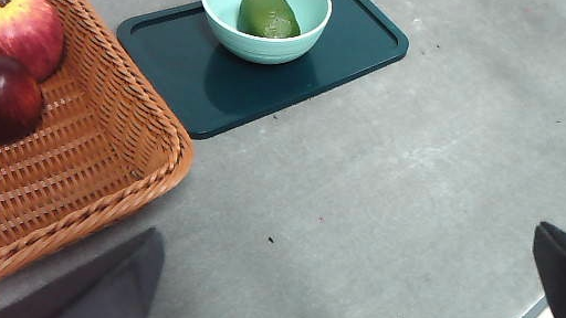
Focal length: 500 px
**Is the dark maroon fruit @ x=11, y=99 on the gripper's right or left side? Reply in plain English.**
Confirmed: left.

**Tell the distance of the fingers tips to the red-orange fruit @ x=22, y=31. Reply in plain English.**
I'd put it at 37.1 cm.

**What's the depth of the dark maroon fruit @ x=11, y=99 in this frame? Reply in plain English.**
About 35.6 cm from the camera.

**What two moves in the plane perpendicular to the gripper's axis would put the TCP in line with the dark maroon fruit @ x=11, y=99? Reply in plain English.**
It's 24.1 cm to the left and 4.1 cm down in the gripper's frame.

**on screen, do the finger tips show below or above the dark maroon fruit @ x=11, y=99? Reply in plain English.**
The finger tips appear below the dark maroon fruit @ x=11, y=99 in the image.

